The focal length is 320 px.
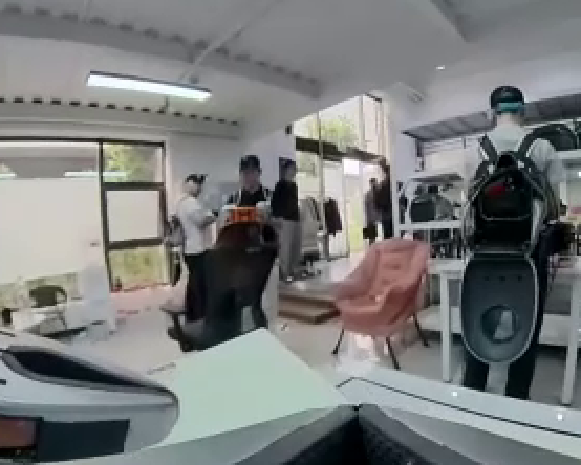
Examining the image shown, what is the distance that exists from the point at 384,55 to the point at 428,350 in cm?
291.7

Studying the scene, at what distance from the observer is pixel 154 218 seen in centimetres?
469.4

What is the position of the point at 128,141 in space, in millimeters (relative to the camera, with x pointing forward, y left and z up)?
(4467, 2359, 1318)

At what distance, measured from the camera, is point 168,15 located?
231.5 centimetres

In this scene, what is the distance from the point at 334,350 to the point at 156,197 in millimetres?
3608

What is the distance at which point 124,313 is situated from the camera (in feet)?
12.594

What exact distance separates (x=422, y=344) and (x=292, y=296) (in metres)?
2.004

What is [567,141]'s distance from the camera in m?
1.556

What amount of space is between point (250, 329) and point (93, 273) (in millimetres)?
2680

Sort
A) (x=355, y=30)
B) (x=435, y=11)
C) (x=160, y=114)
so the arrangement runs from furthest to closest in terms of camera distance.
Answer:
(x=160, y=114) → (x=355, y=30) → (x=435, y=11)

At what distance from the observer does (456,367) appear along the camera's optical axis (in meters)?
1.813

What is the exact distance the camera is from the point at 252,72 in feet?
10.460

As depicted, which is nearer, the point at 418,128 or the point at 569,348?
the point at 569,348

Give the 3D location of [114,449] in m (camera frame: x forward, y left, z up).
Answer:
(0.121, 0.084, -0.095)

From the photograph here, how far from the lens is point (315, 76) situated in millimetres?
3543

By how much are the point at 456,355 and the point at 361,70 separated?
9.919 feet

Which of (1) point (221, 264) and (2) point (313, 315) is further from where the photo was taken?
(2) point (313, 315)

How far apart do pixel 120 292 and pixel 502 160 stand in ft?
14.998

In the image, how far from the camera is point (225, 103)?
13.927 feet

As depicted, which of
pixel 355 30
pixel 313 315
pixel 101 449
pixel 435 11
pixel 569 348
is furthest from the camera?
pixel 313 315

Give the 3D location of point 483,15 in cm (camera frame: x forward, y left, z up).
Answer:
(213.6, -156.4, 194.5)

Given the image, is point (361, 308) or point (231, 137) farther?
point (231, 137)

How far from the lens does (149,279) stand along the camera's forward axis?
4620 millimetres
